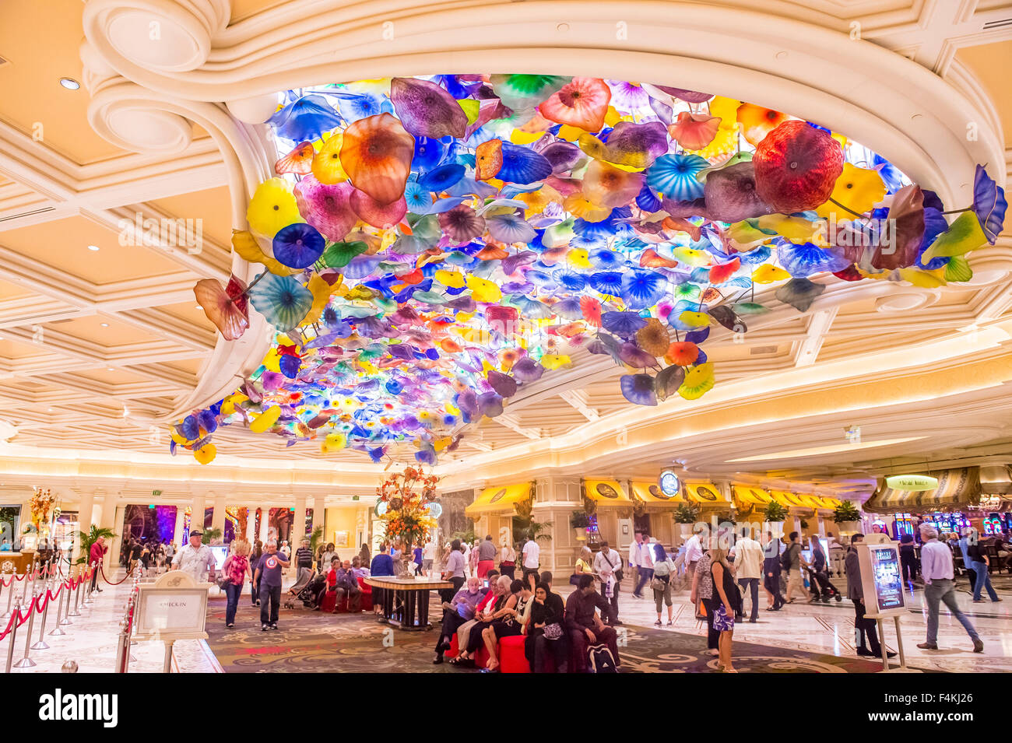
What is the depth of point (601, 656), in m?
5.648
